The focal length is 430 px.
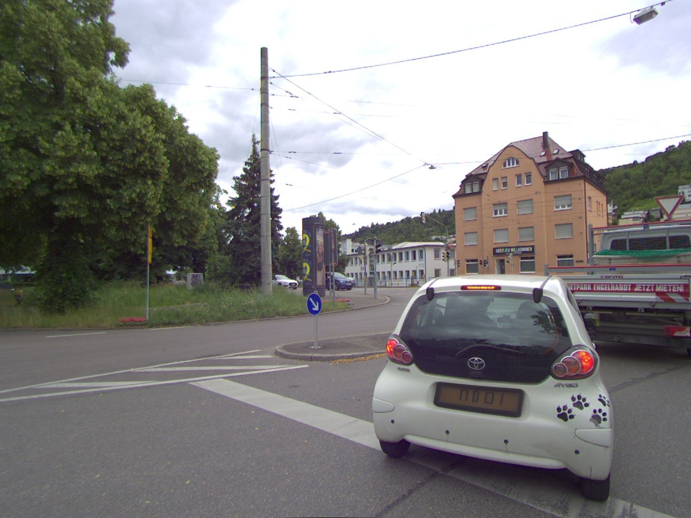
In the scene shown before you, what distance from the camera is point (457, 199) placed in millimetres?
57875

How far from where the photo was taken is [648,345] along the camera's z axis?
317 inches

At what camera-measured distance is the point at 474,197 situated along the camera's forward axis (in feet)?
185

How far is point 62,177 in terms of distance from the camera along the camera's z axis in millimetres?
13674

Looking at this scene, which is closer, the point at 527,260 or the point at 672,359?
the point at 672,359

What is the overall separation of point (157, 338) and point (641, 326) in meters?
9.96

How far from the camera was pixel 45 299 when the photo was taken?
15972mm

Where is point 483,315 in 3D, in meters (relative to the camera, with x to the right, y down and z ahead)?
(1.30, 0.52, 4.08)

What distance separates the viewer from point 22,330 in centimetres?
1288

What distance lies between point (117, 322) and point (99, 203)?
168 inches

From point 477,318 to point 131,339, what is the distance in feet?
29.3

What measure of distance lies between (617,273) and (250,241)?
27.5 m

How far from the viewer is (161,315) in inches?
631

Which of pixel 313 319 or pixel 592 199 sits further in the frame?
pixel 592 199

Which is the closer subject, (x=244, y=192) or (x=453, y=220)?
(x=244, y=192)

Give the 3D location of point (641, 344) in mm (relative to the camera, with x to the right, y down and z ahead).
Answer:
(5533, 1535, 8135)

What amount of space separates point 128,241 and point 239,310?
17.4ft

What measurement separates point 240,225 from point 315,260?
750 centimetres

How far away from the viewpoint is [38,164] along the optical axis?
14533 mm

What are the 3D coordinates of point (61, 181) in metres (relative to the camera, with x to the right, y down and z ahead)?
(-9.44, -2.47, 13.88)

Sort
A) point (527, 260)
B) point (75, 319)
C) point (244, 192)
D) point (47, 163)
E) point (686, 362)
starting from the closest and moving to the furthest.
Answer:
1. point (686, 362)
2. point (47, 163)
3. point (75, 319)
4. point (244, 192)
5. point (527, 260)

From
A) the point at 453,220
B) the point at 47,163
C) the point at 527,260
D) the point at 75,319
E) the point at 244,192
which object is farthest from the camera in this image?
the point at 453,220

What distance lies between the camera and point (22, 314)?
1478cm
